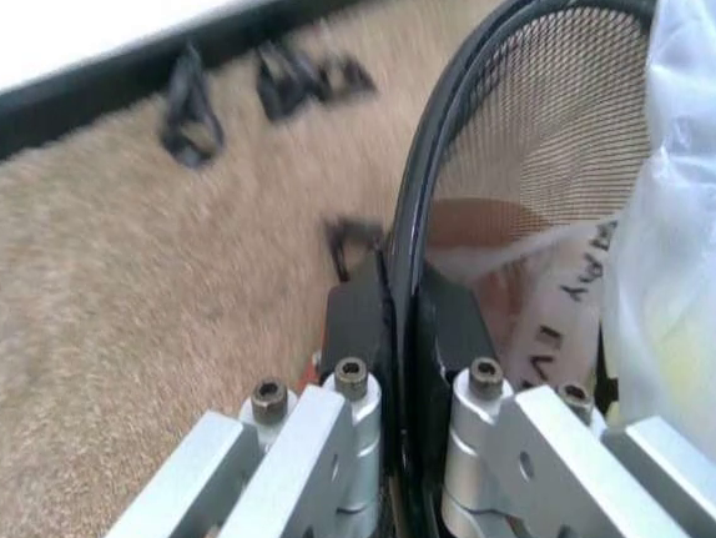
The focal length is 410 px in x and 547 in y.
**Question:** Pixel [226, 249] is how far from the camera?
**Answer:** 36.5 cm

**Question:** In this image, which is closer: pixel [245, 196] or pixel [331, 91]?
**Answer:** Pixel [245, 196]

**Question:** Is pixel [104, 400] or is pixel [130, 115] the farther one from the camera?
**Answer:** Pixel [130, 115]

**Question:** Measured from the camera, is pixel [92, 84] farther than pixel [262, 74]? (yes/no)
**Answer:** No

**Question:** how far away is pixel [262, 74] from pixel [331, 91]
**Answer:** 7.3 cm

